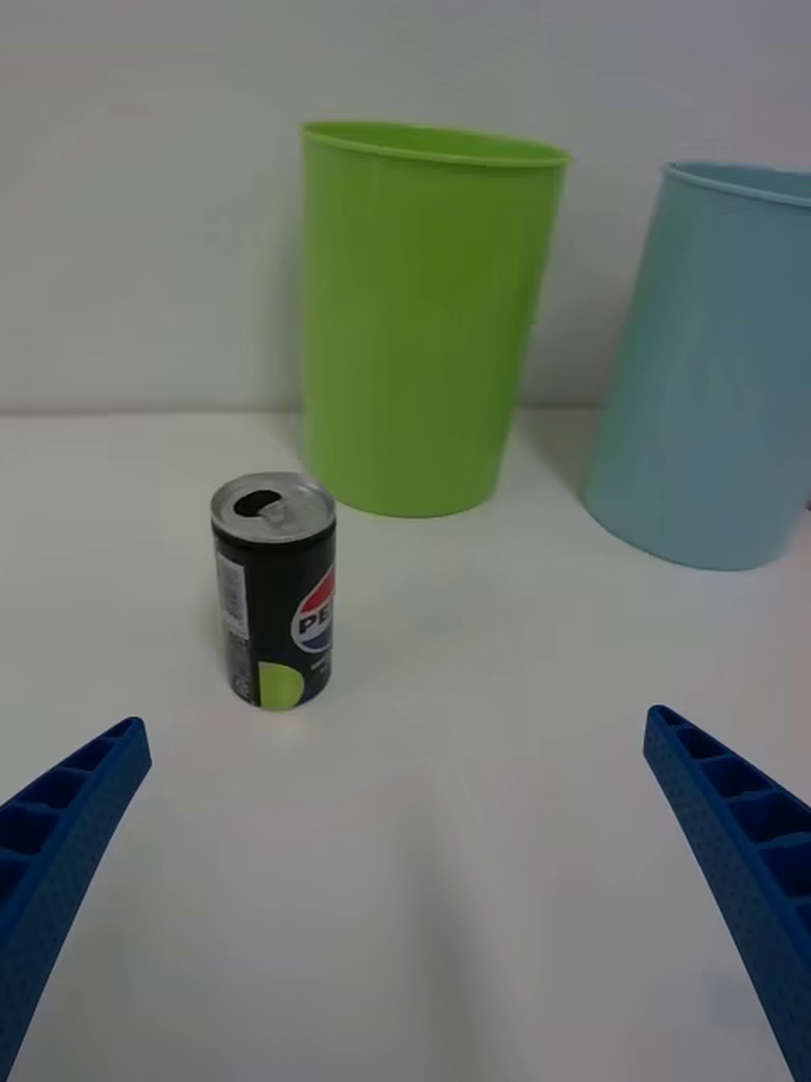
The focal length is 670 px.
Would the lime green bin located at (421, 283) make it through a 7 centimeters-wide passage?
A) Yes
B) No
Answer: B
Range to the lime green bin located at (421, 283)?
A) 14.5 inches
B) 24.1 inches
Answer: A
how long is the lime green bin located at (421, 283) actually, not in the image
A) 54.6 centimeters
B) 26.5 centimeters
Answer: B
